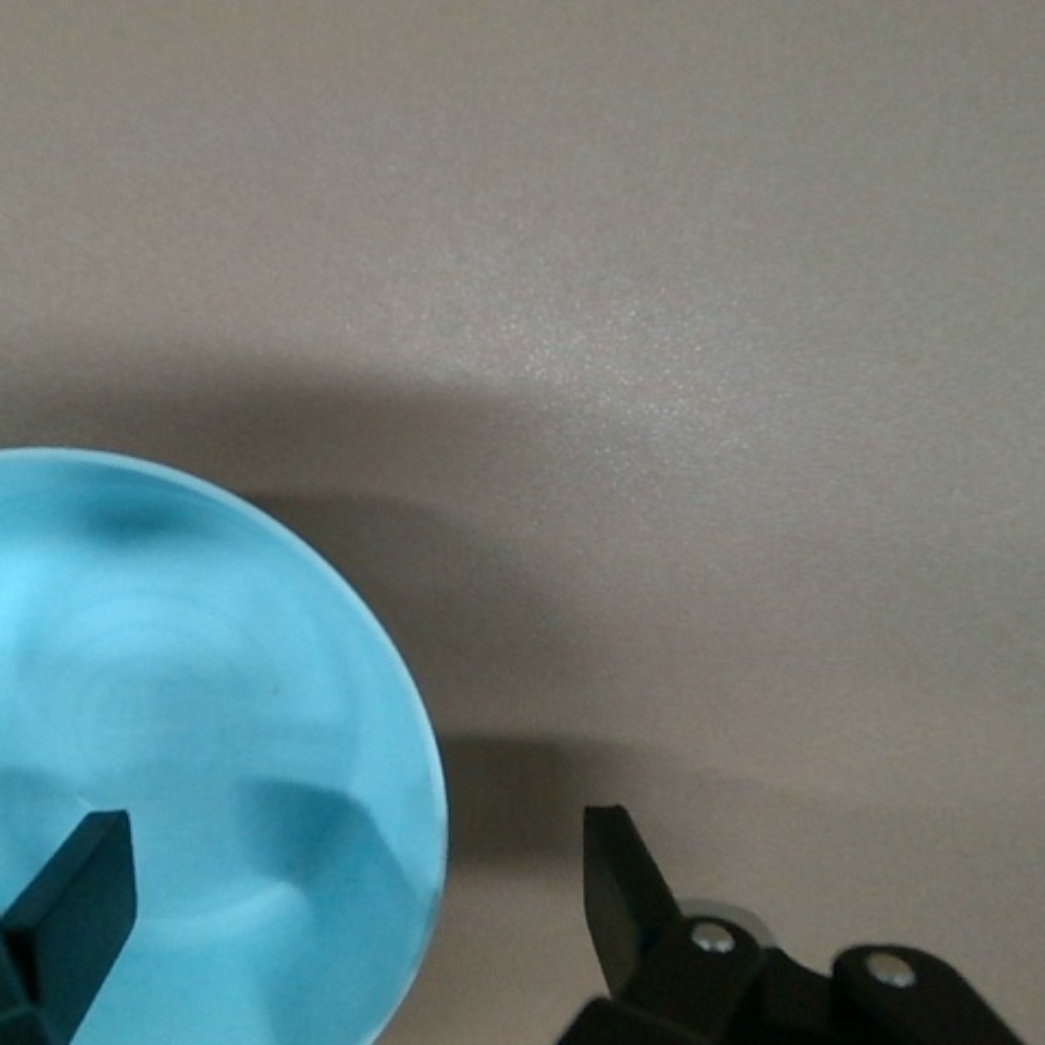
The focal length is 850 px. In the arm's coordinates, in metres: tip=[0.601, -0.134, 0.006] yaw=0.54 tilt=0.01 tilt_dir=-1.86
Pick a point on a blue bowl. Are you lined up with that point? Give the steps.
Blue bowl: at (9, 643)
Going straight down, the gripper lands at: (360, 827)
Offset right in the image ≈ -0.072 m
Offset up in the image ≈ 0.035 m
Image right, in the arm's axes = (cos(yaw), sin(yaw)) = (cos(0.54), sin(0.54)) = (0.858, 0.514)
Image up, in the arm's axes = (-sin(yaw), cos(yaw)) = (-0.514, 0.858)
Move = offset right * image right + offset up * image up = -0.072 * (0.858, 0.514) + 0.035 * (-0.514, 0.858) = (-0.080, -0.007) m
New position = tip + move = (0.601, -0.134) + (-0.080, -0.007) = (0.521, -0.141) m
Distance to move = sqrt((-0.080)^2 + (-0.007)^2) = 0.080 m
Lined up (within 0.02 m)? 0.080 >= 0.02, so no
